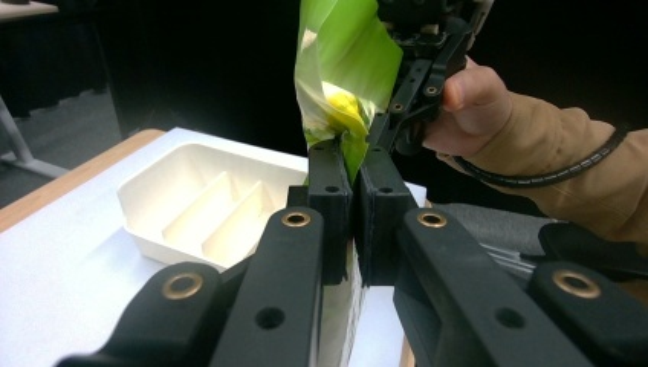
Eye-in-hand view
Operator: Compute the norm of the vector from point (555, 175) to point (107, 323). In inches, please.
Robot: 17.6in.
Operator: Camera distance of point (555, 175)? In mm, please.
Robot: 284mm.
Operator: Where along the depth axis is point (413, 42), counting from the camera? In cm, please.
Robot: 20.6cm.
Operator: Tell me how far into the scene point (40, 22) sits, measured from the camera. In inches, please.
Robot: 41.0in.
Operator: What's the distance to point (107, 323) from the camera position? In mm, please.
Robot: 332mm.
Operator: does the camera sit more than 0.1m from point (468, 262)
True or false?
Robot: False.
